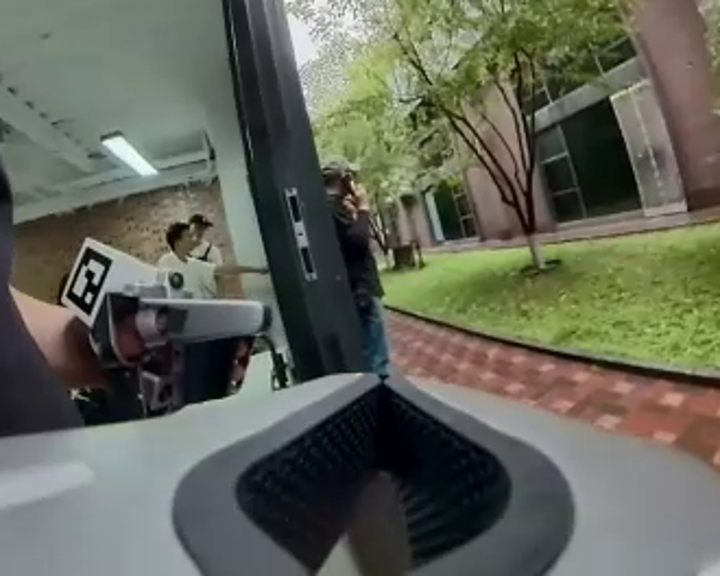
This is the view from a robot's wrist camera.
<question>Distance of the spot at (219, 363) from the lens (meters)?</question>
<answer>approx. 0.307 m</answer>
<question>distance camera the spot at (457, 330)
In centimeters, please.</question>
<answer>approx. 341.4 cm</answer>
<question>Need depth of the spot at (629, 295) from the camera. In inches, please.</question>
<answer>approx. 95.6 in</answer>
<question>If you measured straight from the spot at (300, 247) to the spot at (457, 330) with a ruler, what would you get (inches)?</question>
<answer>approx. 122.4 in</answer>
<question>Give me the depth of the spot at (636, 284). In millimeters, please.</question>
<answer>approx. 2564 mm</answer>
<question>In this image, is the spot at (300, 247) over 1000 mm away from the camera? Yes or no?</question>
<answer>no</answer>
